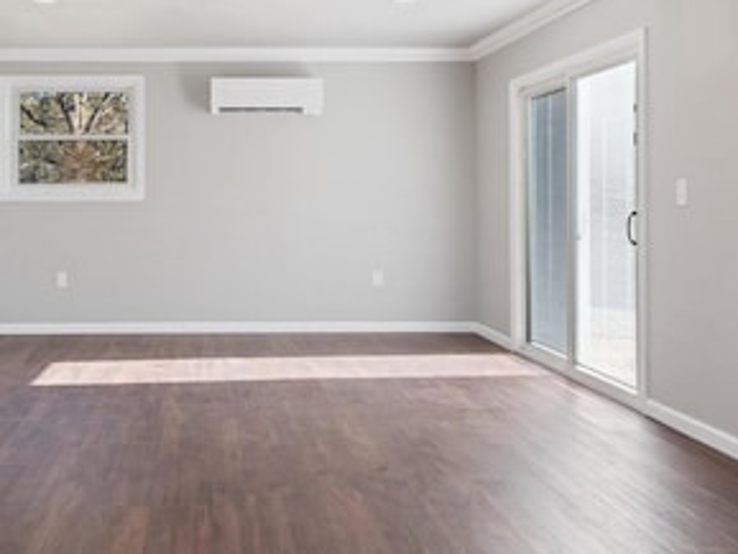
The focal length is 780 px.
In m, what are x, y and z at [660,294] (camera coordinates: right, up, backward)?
(1.44, -0.07, -4.48)

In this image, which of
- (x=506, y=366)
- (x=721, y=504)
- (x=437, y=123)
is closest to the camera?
(x=721, y=504)

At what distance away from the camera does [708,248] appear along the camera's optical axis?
13.4 ft

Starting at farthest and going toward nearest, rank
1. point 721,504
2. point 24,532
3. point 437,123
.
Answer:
point 437,123, point 721,504, point 24,532

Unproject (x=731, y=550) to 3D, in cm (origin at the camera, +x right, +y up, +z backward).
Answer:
(113, -87, -293)

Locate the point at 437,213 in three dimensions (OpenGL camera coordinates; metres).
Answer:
(0.55, 0.57, -7.02)

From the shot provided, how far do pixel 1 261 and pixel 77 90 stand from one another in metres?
1.61

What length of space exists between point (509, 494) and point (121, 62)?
15.6ft

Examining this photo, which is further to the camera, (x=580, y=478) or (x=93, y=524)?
(x=580, y=478)

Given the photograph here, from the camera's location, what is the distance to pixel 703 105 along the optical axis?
4065 millimetres

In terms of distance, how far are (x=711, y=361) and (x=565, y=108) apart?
205cm

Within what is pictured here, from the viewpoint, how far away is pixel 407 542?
2.77 meters

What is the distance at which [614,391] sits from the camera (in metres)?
5.00

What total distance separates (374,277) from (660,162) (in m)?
2.97

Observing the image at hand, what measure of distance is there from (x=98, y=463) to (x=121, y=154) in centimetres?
375

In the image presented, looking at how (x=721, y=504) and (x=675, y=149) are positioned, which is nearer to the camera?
(x=721, y=504)

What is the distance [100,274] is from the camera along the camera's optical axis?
642 cm

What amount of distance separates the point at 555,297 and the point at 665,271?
151cm

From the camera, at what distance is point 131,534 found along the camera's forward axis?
2640 millimetres

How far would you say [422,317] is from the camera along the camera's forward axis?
7.08 meters

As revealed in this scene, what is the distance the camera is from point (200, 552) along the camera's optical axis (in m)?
2.55

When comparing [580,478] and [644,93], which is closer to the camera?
[580,478]

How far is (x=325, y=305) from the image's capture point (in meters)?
6.87
